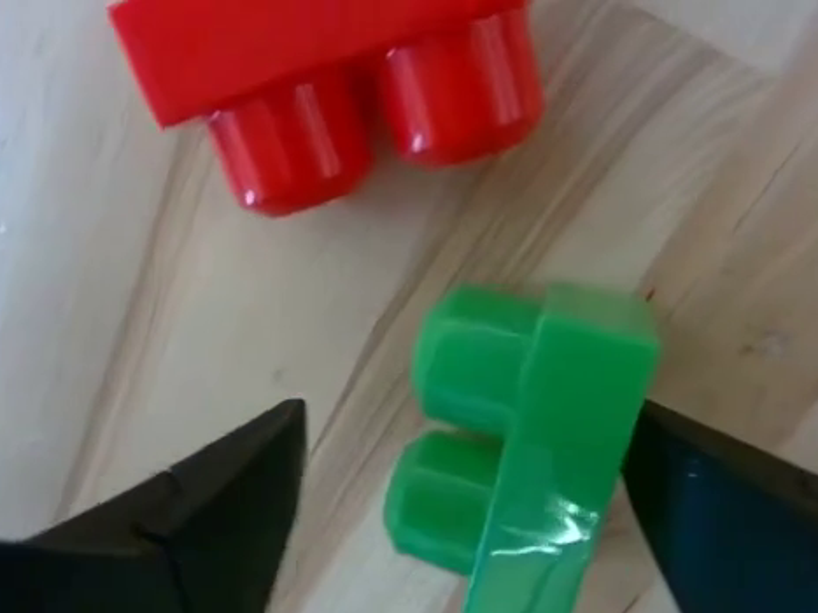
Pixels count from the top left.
### If y counts upward from the bottom of the image, does min(y of the green block near <522, 445>, y of the red block near <330, 72>) equal the y of the green block near <522, 445>?
yes

### Would a robot be mistaken if it reported that the green block near <522, 445> appears right of the red block near <330, 72> in the camera image?
no

### A curtain drawn across the picture starting from the left side would cover which first, the green block near <522, 445> or the red block near <330, 72>?
the red block

